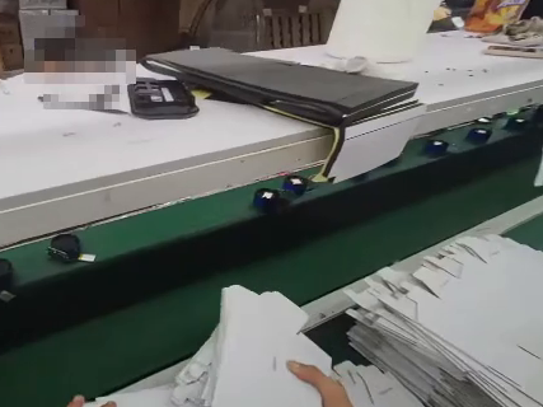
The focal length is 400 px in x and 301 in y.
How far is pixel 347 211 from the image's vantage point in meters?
1.069

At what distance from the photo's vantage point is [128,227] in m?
0.843

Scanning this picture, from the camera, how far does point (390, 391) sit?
2.139 feet

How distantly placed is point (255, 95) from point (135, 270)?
519 mm

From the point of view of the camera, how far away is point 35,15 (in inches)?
101.03

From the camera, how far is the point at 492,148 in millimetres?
1591

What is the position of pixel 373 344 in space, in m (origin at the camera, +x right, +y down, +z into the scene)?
(0.134, 0.269, 0.708)

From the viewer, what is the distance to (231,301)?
552mm

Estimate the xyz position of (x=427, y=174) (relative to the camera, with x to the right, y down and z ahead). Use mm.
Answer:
(409, -116, 1320)

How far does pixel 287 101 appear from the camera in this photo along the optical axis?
42.1 centimetres

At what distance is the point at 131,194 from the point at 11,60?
2.921m

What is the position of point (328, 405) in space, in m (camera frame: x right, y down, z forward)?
(0.049, 0.277, 0.499)

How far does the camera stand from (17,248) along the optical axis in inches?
27.34

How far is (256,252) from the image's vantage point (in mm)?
883
